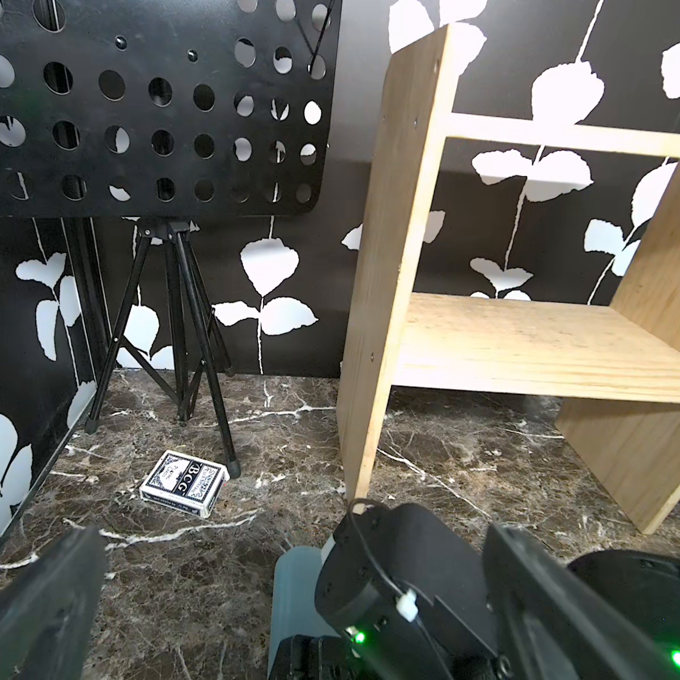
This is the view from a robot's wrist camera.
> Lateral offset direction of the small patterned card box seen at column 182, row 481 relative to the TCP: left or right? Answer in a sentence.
Horizontally, the small patterned card box seen at column 182, row 481 is offset from the gripper to the left.
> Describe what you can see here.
A pale wooden shelf unit and a black stand with a perforated panel are on a dark marbled surface, with a small pack of cards lying near the stand. Behind them is a dark wall with a leafy pattern. Parts of black robotic equipment with green lights are in the foreground.
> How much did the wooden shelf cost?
Can't tell from the photo.
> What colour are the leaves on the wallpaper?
The leaves on the wallpaper are white.
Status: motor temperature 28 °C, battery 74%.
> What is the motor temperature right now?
The motor temperature is 28 °C.
